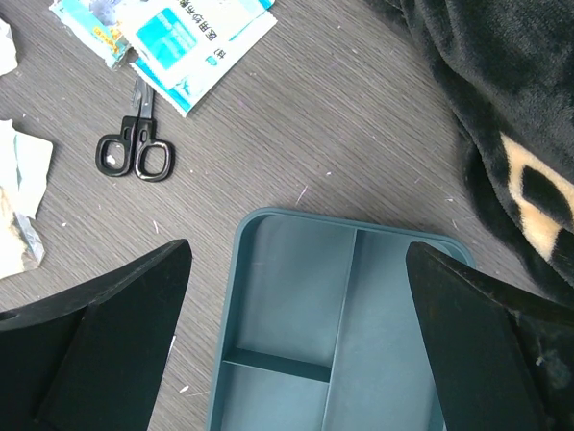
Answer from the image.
[request] So how far away from us is the dark teal divided plastic tray near (x=321, y=349) in this picture in centimeters?
[reply] 27.1 cm from the camera.
[request] Is the dark teal divided plastic tray near (x=321, y=349) right of the gripper or left of it?
[reply] Right, judging by the image.
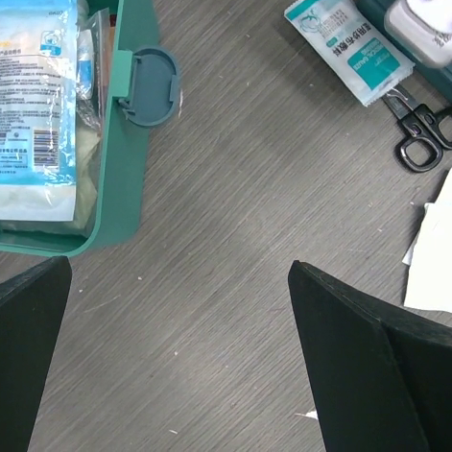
[request] So how far away from us is the blue-and-white packet near (x=369, y=65) in this picture in centimeters?
[reply] 30.3 cm from the camera.
[request] Is the blue-and-white packet near (x=369, y=65) right of the gripper or left of it?
[reply] Right, judging by the image.
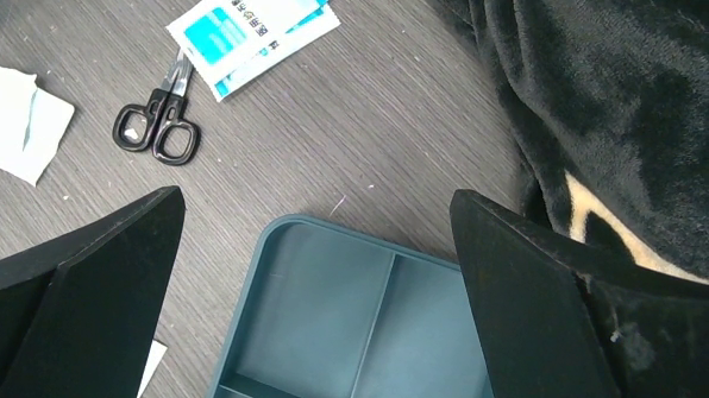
[request] So how far away from us is the dark blue-teal divided tray near (x=353, y=330) in this picture in centimeters?
[reply] 28.8 cm from the camera.
[request] Is the dark blue-teal divided tray near (x=353, y=330) right of the gripper or left of it?
[reply] Right, judging by the image.
